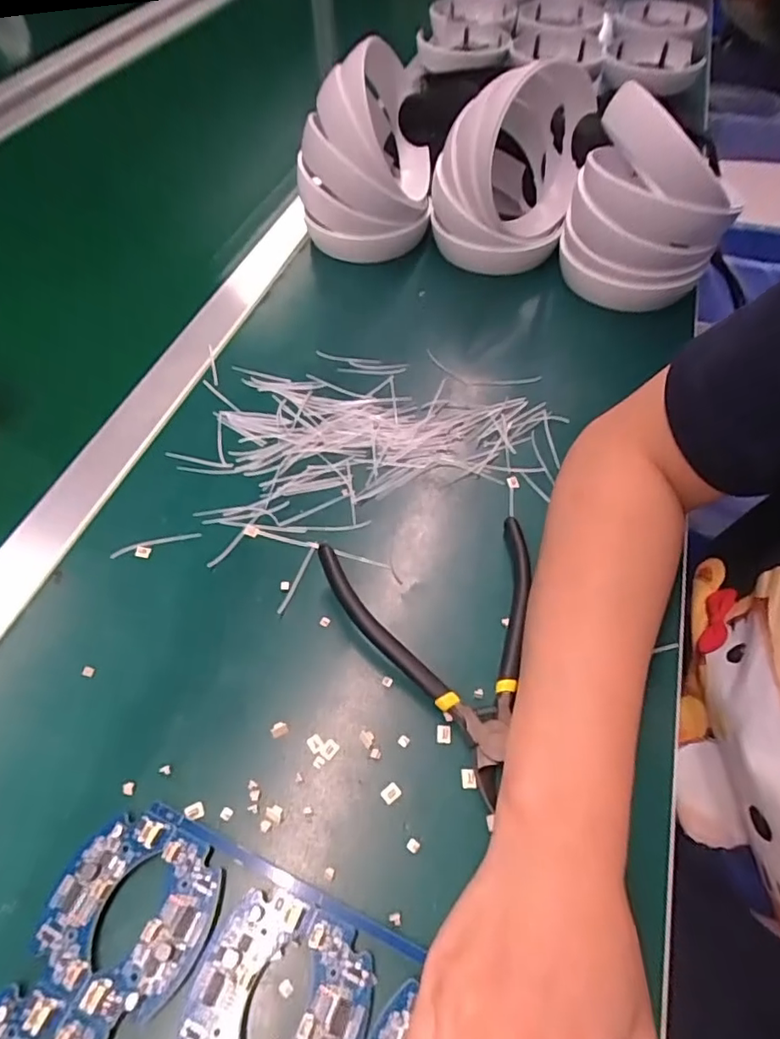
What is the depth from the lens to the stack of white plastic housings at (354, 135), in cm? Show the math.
Opposite edges: (369, 35), (369, 264)
True size across the line of sight ≈ 18.8 cm
Size in pixels = 264 - 35 = 229 px
Focal length ≈ 560 px
Depth = focal length × true size / size in pixels = 560 × 18.8 / 229 = 46.0 cm
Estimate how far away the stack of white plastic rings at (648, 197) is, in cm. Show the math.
Opposite edges: (685, 130), (585, 301)
True size across the line of sight ≈ 15.5 cm
Size in pixels = √((685 - 585)² + (301 - 130)²) = 198 px
Depth = focal length × true size / size in pixels = 560 × 15.5 / 198 = 43.8 cm
